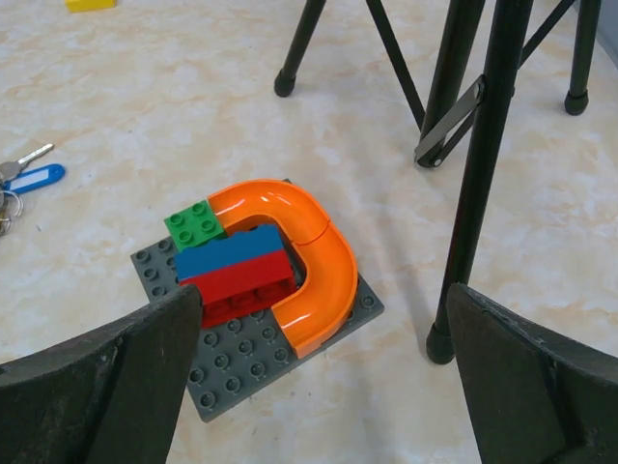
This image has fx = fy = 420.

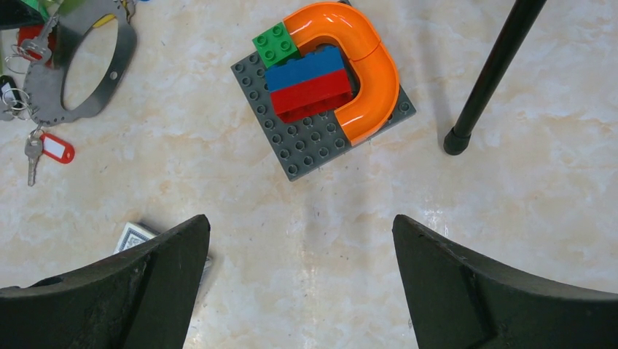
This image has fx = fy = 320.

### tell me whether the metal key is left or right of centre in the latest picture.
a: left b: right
a: left

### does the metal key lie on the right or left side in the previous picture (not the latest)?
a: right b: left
b: left

